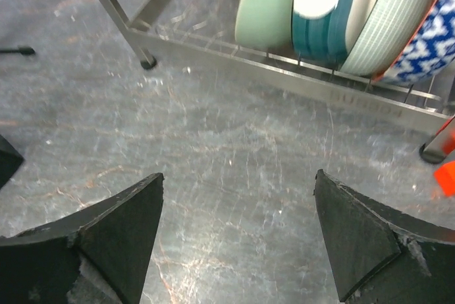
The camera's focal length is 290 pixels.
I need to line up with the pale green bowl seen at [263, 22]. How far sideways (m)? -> right: 0.021m
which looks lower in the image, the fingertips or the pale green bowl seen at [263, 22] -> the fingertips
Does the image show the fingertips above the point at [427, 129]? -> no
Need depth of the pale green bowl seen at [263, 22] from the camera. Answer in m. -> roughly 0.264m
